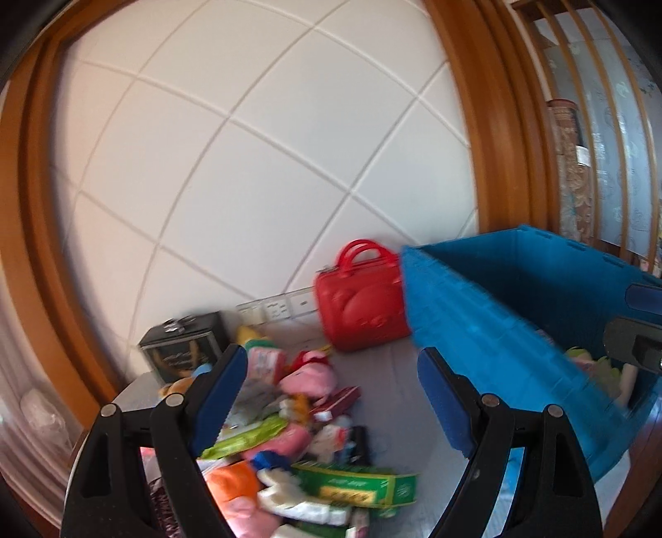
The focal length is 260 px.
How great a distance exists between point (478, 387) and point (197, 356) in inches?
27.07

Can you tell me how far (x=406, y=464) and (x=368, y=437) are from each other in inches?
3.96

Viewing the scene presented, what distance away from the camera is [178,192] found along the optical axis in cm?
60.7

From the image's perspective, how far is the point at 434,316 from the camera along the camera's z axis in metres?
0.427

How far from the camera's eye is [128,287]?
649 mm

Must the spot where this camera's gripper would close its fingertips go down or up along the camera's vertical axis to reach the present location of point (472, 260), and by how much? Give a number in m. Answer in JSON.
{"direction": "up", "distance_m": 0.084}

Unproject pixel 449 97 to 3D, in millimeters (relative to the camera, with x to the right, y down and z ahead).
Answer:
(426, -649, 653)

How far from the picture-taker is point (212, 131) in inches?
22.60

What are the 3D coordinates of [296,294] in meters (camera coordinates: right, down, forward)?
(-0.099, 0.045, 0.767)

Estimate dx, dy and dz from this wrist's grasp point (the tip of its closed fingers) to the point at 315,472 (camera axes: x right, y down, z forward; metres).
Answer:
(-0.021, 0.255, 0.170)

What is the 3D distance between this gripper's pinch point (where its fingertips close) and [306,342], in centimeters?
70.4

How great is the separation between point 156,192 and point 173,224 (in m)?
0.118

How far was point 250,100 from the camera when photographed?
0.567m

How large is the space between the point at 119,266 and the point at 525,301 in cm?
126.8

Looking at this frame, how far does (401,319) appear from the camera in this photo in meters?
0.667

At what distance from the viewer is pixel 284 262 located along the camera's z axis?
73.7 cm

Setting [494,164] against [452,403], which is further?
[494,164]

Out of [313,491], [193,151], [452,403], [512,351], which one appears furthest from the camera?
[193,151]

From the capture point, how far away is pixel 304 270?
2.484ft

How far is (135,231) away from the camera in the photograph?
60.6 centimetres

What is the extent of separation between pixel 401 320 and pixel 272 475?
51.3cm

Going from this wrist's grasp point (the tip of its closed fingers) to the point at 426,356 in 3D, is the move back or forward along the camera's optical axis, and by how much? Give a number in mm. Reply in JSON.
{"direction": "back", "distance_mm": 27}

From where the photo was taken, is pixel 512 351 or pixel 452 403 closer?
pixel 452 403

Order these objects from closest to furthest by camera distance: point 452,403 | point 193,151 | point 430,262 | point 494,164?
point 452,403, point 430,262, point 193,151, point 494,164

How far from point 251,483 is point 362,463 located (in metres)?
0.193

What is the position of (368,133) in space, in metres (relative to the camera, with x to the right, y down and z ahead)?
(0.117, -0.435, 0.662)

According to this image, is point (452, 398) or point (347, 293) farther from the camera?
point (347, 293)
